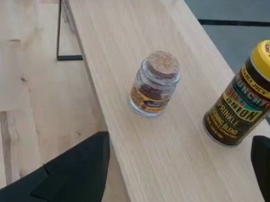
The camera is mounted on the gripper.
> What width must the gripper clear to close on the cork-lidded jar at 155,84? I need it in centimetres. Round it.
4 cm
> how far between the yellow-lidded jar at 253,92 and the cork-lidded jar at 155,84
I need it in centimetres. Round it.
9 cm
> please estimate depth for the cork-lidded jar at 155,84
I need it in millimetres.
254 mm
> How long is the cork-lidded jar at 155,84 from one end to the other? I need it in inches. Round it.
3 in
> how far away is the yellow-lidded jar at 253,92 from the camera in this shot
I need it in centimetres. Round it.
24 cm
